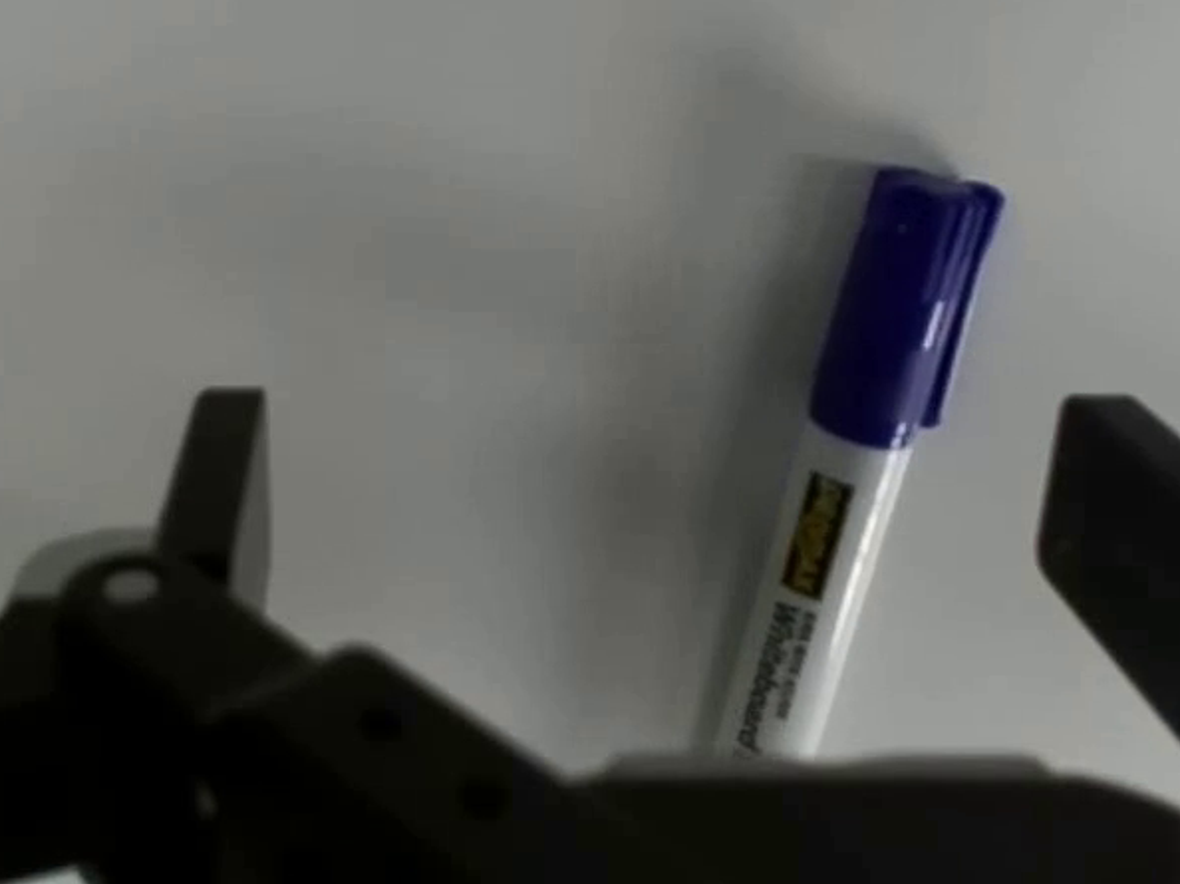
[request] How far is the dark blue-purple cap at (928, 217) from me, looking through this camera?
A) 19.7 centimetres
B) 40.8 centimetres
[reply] A
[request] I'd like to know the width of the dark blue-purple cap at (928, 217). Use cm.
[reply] 1.8 centimetres.
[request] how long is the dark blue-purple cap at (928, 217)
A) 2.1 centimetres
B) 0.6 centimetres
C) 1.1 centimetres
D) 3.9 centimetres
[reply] D
